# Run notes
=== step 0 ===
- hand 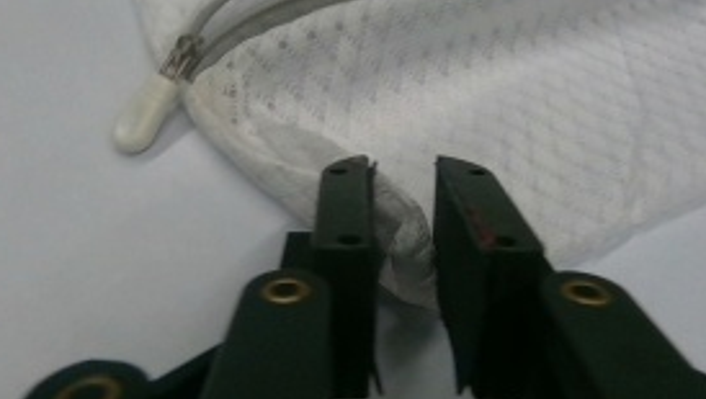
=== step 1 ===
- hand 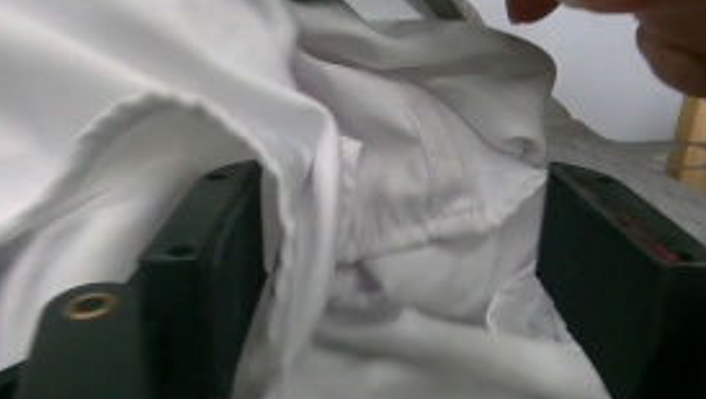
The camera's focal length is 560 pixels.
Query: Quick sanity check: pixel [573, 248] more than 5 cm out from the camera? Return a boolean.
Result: True
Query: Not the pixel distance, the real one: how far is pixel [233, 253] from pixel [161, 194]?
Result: 5.9 cm
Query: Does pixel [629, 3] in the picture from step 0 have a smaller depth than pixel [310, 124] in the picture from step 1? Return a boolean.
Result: False
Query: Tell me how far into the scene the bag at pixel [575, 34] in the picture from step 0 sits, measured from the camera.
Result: 15.2 cm
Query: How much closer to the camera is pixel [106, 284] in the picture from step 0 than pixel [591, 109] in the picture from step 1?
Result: 15.1 cm
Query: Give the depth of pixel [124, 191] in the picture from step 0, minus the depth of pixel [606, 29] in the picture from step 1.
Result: -19.6 cm
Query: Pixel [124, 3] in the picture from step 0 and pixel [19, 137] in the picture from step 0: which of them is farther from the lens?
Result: Pixel [124, 3] in the picture from step 0
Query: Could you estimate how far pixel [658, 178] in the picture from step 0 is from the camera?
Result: 12.5 cm
